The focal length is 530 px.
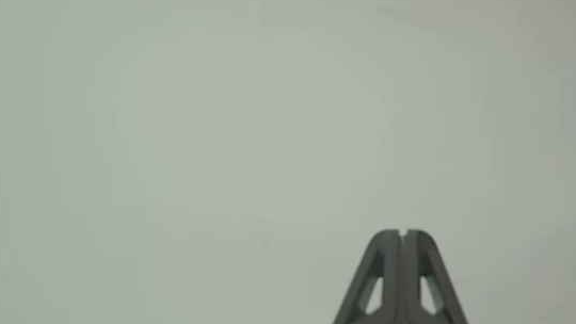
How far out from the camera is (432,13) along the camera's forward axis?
0.495 metres

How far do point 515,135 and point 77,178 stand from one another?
481mm

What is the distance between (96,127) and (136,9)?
13.5 cm

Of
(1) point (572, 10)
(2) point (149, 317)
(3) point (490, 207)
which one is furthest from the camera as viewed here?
(2) point (149, 317)

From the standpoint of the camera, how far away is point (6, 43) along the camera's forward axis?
0.580 meters

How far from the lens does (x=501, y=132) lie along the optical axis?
1.732 ft

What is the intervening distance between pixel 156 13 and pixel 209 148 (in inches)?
5.53

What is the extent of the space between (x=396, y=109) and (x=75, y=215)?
386mm

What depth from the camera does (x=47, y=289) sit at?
27.82 inches

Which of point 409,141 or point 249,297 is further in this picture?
point 249,297

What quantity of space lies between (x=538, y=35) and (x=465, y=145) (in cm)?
13.2

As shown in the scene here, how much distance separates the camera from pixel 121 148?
0.610m

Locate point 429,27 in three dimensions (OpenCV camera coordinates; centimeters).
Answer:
(13.5, -13.2, 50.1)

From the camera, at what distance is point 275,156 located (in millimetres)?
583

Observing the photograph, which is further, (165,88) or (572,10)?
(165,88)

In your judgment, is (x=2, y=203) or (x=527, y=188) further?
(x=2, y=203)

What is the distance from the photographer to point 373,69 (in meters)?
0.527

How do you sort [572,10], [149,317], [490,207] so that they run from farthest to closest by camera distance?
[149,317] > [490,207] > [572,10]

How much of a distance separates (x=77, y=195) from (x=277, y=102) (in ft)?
0.843

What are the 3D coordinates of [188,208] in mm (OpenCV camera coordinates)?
(-112, 54, 628)

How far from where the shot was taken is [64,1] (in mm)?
554

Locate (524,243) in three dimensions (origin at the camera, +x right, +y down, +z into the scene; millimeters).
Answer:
(277, 96, 574)

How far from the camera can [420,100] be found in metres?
0.530
